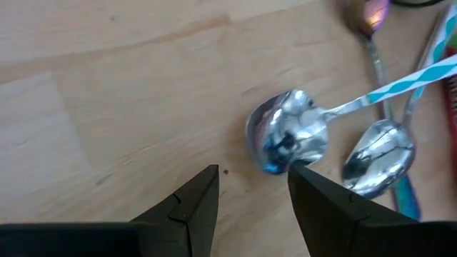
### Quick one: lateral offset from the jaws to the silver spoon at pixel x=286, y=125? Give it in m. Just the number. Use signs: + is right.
0.016

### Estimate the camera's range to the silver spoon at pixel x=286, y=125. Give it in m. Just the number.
0.108

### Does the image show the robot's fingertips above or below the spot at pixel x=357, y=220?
above

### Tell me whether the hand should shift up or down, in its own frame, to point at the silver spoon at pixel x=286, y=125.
up

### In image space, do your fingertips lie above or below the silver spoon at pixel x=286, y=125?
below

